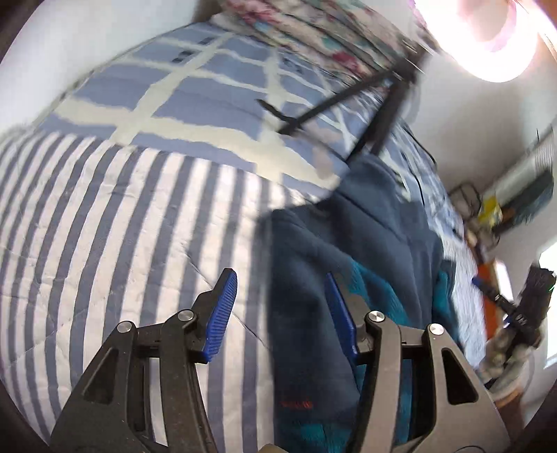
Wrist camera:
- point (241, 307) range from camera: 5.0 in
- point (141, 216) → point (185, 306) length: 2.5 in
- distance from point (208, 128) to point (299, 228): 5.1 in
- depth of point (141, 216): 4.7 in
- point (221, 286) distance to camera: 3.8 in
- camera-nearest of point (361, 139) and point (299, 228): point (299, 228)
